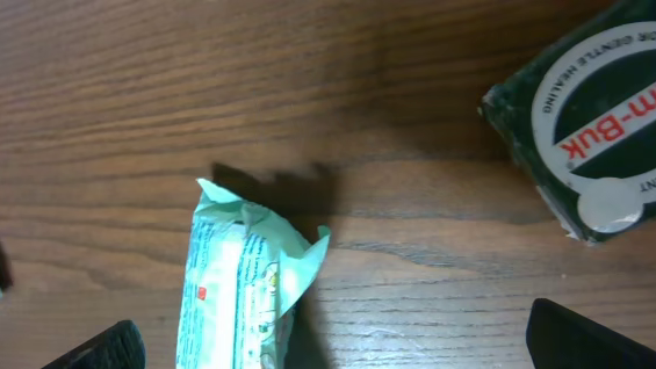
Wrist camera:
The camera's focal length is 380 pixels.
(1) From the camera, how far is the dark green packet at (591, 114)? Tell me briefly.
Solution: About 4.7 inches.
(2) Left or right: where is the dark green packet at (591, 114) relative to the jaws? Tell me briefly.
Solution: My answer: right.
(3) How far up or down in the gripper frame must the TCP shift to be aligned with the dark green packet at (591, 114)? Answer in a sentence.
Solution: Go 1.9 inches up.
